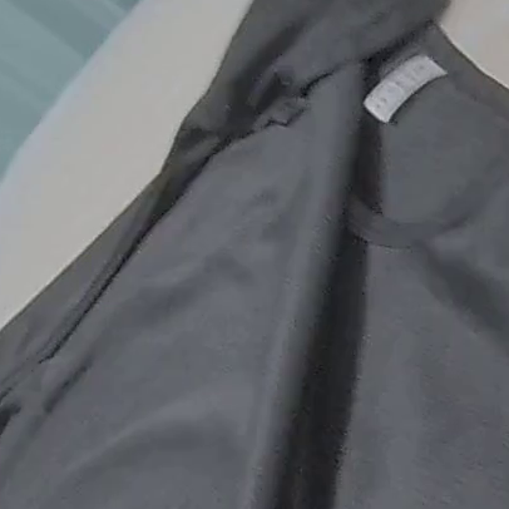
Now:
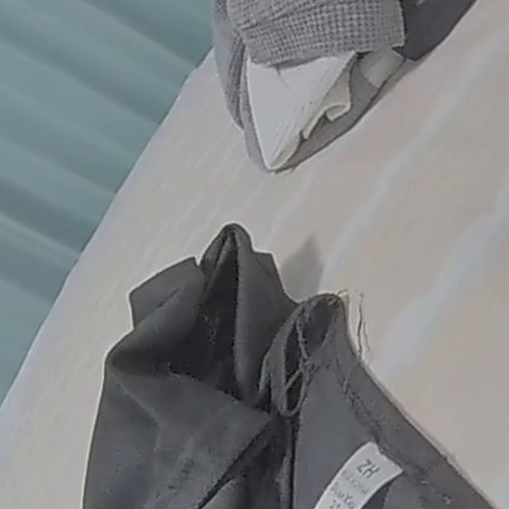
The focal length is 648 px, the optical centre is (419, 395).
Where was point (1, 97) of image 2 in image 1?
out of view
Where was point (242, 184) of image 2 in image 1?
out of view
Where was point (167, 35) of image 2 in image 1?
out of view
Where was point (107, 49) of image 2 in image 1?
out of view
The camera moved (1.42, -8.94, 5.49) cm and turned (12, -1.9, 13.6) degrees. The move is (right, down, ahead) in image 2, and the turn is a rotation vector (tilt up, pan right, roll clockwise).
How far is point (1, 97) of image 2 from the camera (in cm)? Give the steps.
Same point in image 1: out of view, so can't triangulate
Depth ≈ 127.4 cm
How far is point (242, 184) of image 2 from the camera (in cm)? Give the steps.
Same point in image 1: out of view, so can't triangulate
Depth ≈ 41.3 cm
